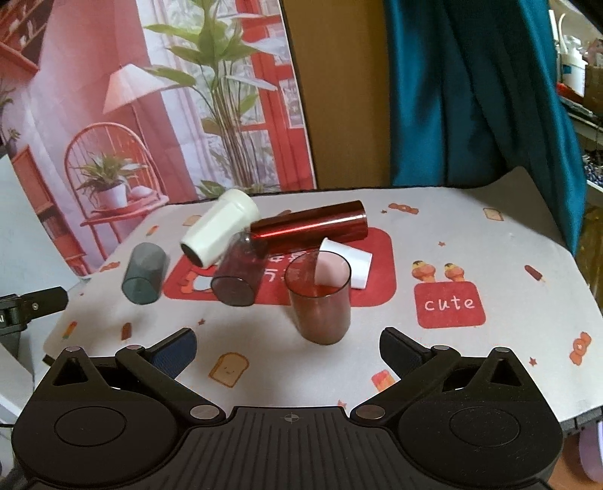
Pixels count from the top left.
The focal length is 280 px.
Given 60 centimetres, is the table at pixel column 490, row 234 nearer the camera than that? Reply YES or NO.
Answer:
YES
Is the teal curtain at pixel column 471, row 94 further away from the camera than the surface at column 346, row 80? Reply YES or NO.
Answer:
NO
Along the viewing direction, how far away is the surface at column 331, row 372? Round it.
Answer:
28 centimetres
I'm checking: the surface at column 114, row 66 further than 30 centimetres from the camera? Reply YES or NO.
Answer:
YES
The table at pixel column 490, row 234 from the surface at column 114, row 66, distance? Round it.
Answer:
98 centimetres
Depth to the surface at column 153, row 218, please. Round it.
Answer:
66 centimetres
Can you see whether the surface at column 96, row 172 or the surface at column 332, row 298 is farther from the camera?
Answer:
the surface at column 96, row 172
